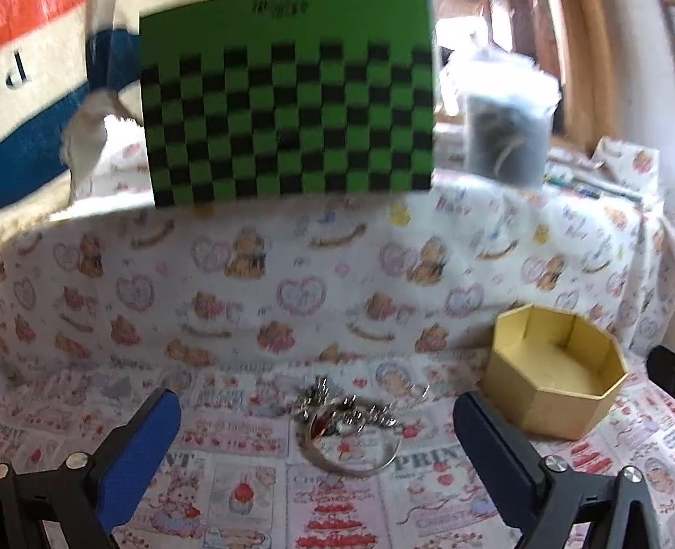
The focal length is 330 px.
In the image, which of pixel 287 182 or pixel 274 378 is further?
pixel 274 378

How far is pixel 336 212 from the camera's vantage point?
21.5 centimetres

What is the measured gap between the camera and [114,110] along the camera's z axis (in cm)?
15.2

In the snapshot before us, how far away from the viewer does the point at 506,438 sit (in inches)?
2.87

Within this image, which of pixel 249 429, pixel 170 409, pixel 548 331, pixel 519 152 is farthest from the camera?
pixel 548 331

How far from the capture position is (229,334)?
0.24 metres

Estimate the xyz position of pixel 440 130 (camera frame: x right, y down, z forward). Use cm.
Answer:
(11.1, -15.3, 31.1)

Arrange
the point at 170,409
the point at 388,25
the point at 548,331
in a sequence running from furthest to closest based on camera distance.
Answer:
the point at 548,331, the point at 388,25, the point at 170,409

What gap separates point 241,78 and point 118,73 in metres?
0.10

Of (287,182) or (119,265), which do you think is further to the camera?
(119,265)

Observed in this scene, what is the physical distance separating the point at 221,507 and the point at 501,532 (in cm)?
15.3

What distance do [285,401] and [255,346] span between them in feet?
0.18

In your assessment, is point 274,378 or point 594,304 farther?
point 594,304

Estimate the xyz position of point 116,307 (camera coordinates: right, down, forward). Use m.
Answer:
(-0.180, 0.025, 0.222)

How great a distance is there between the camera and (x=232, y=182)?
0.18m

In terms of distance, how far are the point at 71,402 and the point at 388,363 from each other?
0.28 meters

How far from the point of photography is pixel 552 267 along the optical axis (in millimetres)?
255

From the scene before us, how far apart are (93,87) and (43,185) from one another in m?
0.10

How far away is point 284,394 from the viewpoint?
225 millimetres

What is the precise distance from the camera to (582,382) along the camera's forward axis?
21.3cm

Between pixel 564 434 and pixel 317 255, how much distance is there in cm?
22.1

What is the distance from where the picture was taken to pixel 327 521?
13.4 centimetres

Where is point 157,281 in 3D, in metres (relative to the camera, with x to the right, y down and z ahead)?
(-0.134, 0.003, 0.218)
